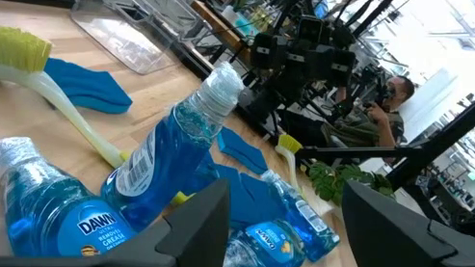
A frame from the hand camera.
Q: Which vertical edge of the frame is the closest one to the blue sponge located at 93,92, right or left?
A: left
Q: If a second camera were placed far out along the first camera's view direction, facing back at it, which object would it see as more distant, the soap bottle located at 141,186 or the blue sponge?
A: the soap bottle
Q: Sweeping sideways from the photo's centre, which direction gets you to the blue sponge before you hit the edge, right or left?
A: left
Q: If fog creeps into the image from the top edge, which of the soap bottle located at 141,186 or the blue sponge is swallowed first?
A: the blue sponge
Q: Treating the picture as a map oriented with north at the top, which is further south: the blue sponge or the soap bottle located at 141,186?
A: the soap bottle
